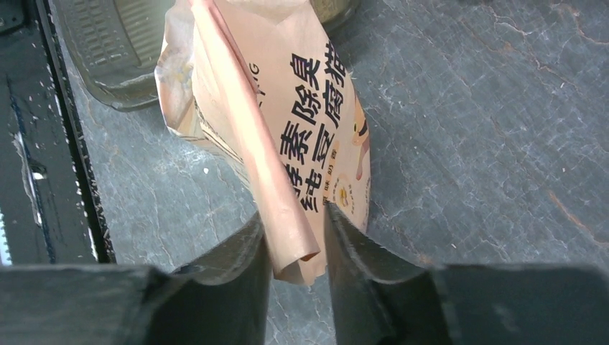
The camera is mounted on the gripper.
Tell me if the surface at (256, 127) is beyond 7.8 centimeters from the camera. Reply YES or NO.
YES
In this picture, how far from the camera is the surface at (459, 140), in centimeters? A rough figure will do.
~38 centimeters
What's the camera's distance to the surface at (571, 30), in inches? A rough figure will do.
~15 inches
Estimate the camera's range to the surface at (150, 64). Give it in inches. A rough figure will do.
~14 inches
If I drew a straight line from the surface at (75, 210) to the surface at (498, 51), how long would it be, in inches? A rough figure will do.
~23 inches
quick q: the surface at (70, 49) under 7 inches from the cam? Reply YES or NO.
NO
